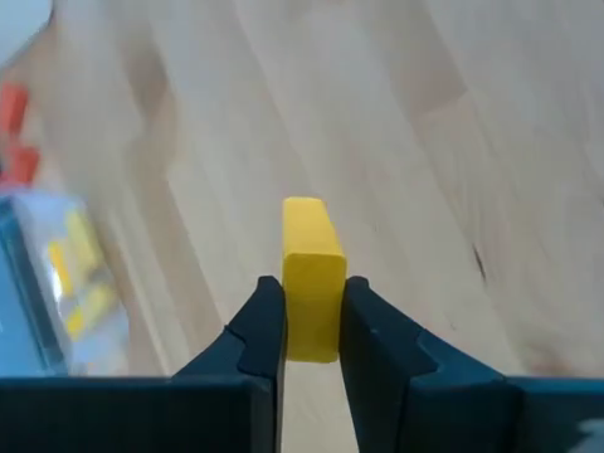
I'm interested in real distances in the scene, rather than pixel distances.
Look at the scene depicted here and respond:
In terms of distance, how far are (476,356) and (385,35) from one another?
0.267 meters

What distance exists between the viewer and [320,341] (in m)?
0.100

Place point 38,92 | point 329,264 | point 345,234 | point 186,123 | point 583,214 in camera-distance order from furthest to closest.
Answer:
point 38,92 → point 186,123 → point 345,234 → point 583,214 → point 329,264

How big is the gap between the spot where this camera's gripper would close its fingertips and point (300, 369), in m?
0.285

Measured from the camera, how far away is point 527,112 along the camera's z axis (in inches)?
12.16

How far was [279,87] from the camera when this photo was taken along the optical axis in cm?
37.5

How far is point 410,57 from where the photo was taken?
1.102ft

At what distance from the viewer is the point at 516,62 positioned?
31.1cm

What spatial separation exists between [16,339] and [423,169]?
49.1 cm

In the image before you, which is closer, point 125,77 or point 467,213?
point 467,213

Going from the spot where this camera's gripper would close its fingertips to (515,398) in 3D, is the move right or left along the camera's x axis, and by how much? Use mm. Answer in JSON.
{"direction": "right", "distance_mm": 17}

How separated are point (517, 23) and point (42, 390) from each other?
369 millimetres

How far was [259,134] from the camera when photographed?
0.383m

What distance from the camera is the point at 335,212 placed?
0.359m

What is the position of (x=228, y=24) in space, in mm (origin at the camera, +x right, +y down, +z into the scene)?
(-72, -197, 393)

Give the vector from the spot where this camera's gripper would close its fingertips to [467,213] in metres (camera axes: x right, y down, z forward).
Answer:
(0.125, -0.030, 0.214)

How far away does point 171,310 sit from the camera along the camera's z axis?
1.379 ft

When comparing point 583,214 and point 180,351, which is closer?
point 583,214

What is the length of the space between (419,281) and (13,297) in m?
0.477

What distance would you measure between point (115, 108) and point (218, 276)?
8.91 inches

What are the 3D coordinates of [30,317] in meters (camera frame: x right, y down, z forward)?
(-0.340, 0.114, 0.482)

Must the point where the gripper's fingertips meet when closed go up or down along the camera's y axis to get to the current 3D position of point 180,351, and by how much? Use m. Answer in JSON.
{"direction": "down", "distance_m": 0.111}

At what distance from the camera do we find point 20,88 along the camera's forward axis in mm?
490

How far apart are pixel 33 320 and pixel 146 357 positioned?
17.5 centimetres

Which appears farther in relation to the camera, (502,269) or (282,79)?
(282,79)

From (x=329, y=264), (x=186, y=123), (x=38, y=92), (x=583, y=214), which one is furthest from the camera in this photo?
(x=38, y=92)

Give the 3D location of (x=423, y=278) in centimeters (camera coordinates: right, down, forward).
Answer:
(9.7, 4.2, 33.5)
